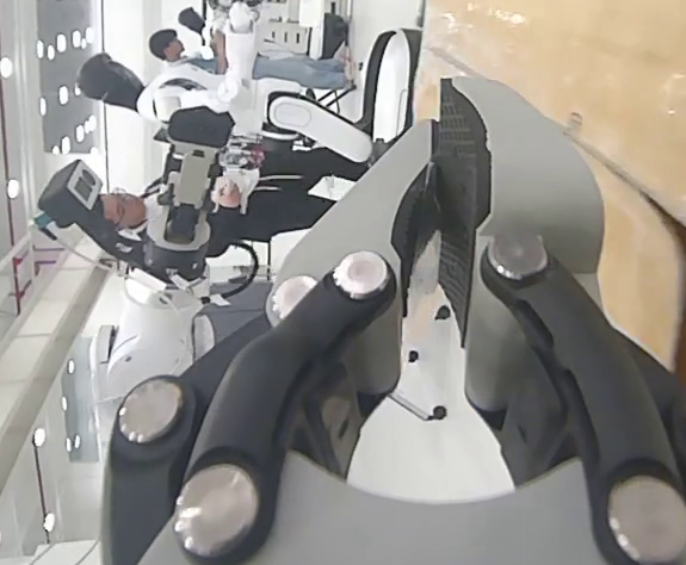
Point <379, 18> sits 344.8 centimeters from the camera.
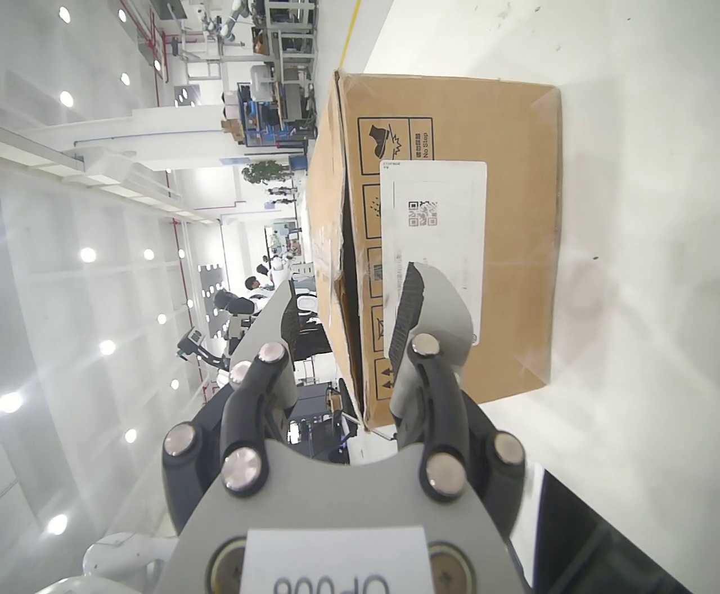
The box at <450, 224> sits 17.4 centimeters from the camera.
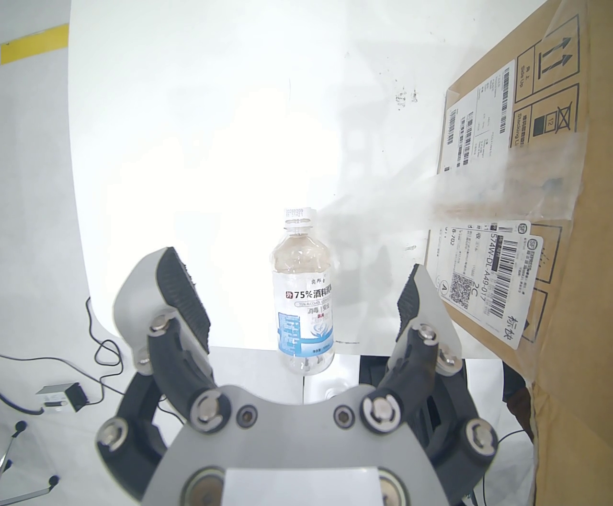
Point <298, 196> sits 27.0 centimeters from the camera.
